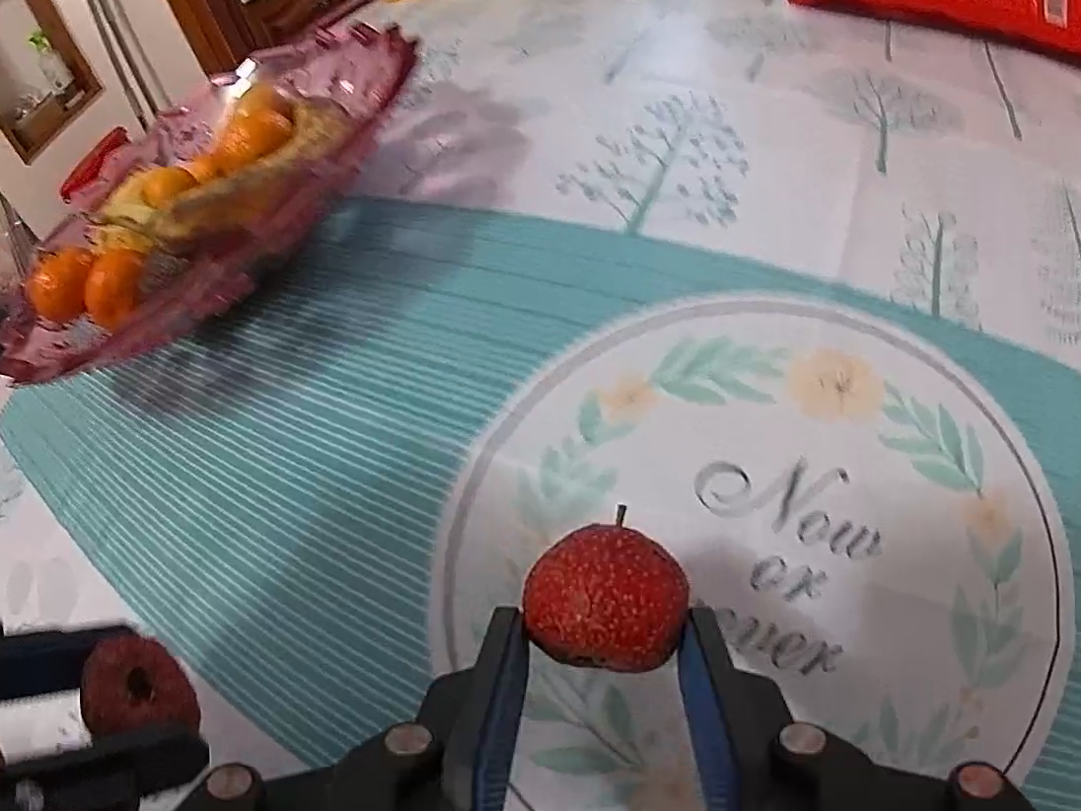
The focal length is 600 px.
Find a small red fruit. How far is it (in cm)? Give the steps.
Position in the image: (602, 596)
Edge pixels: (551, 546), (664, 661)
Apparent span = √((664 − 551)² + (661 − 546)²) = 161 px
True span ≈ 3.1 cm
Depth = focal length × true span ÷ apparent span = 600 × 3.1 ÷ 161 = 11.6 cm
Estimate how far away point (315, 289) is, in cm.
25.0
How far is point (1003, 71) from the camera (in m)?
0.294
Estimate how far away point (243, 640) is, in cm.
17.4
